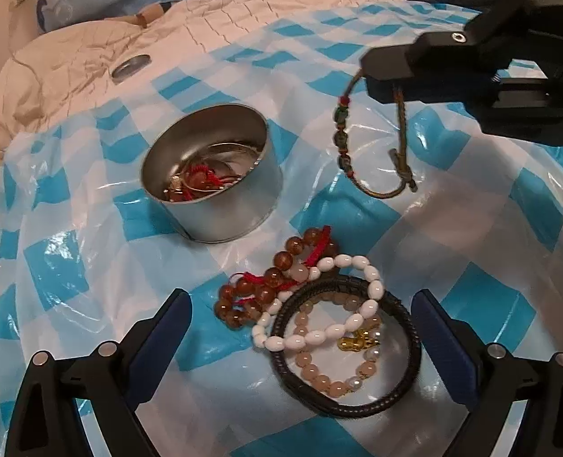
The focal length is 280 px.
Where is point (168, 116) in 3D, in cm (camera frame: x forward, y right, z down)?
(29.4, -13.8, -13.4)

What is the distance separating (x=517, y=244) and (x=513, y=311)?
46mm

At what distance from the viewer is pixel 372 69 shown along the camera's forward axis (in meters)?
0.09

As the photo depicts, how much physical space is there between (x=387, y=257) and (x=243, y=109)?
0.15m

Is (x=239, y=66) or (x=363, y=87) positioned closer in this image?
(x=363, y=87)

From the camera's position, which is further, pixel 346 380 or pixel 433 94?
pixel 346 380

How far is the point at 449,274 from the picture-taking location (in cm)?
13.7

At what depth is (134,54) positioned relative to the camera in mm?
537

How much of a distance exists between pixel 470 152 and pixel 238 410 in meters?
0.24

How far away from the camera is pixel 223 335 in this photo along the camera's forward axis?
0.15 meters

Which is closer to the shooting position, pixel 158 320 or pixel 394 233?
pixel 158 320

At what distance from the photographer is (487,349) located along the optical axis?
2.49 inches

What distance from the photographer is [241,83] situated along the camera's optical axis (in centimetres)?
31.2

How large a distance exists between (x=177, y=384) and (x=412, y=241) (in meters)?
0.16

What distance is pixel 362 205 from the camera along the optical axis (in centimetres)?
18.1

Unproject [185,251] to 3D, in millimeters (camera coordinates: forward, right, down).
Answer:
(190, -69, 17)

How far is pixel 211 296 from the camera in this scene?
0.561 ft

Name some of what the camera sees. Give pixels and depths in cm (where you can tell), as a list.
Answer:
- checked plastic sheet (503,246): 12.8 cm
- cream quilt (257,23): 53.3 cm
- black band (391,403)
- white bead bracelet (328,331)
- gold charm (357,342): 13.2 cm
- small metal disc (131,66): 48.8 cm
